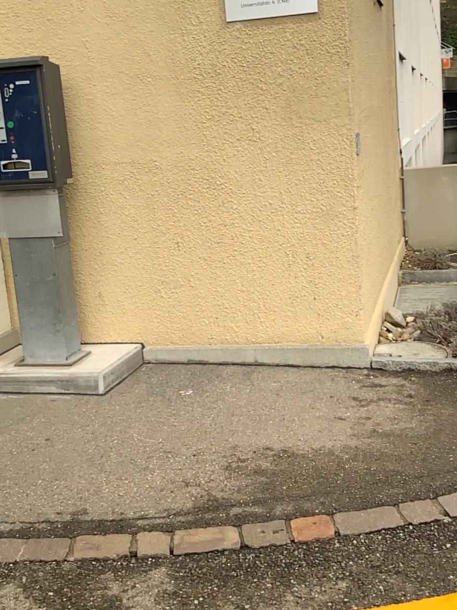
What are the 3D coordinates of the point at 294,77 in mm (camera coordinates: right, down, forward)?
(353, -1224, 4378)

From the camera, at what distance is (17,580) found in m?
2.87

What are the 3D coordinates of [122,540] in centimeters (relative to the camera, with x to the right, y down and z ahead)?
(-38, 84, 305)

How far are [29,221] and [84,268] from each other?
1.55ft

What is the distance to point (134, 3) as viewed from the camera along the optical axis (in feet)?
14.7

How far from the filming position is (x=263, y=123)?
4474 mm

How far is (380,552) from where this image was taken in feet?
9.49

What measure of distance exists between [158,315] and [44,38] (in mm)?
1706

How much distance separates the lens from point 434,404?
13.4ft

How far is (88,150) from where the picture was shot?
4.75 meters

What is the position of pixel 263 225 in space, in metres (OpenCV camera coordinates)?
(0.19, -0.45, 4.61)

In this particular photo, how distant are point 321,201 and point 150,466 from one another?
5.74ft

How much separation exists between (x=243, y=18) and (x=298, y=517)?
8.62 ft

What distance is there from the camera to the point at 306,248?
4.58 metres

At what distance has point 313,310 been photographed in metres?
4.67

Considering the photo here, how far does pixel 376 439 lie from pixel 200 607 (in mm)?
1383

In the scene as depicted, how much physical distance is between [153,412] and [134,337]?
811 mm

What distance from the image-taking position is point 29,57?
15.3 feet
